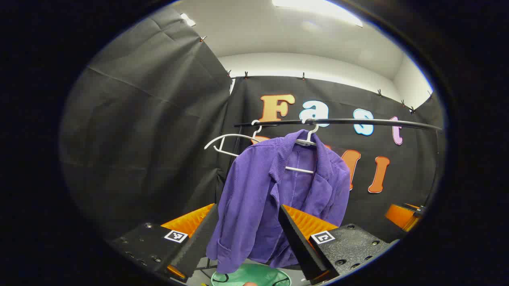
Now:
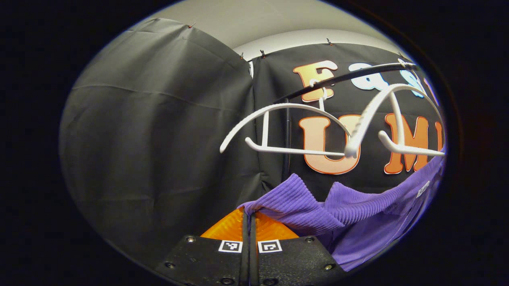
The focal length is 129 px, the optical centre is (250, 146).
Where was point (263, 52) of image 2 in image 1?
[246, 74]
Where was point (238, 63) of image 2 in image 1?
[223, 80]
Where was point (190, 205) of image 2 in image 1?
[168, 179]
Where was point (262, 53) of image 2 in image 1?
[245, 75]
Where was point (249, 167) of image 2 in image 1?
[210, 162]
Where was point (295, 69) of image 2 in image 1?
[262, 97]
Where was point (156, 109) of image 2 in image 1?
[162, 113]
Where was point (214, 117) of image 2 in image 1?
[194, 123]
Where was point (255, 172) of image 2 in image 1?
[214, 167]
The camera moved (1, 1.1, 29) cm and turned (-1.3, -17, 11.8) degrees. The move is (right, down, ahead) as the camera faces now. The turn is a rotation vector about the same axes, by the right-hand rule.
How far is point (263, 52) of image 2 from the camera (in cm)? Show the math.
Match in image 1: (246, 74)
Lens distortion: too large to triangulate
Depth ≈ 79.0 cm
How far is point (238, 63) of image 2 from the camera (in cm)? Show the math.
Match in image 1: (223, 80)
Lens distortion: too large to triangulate
Depth ≈ 73.9 cm
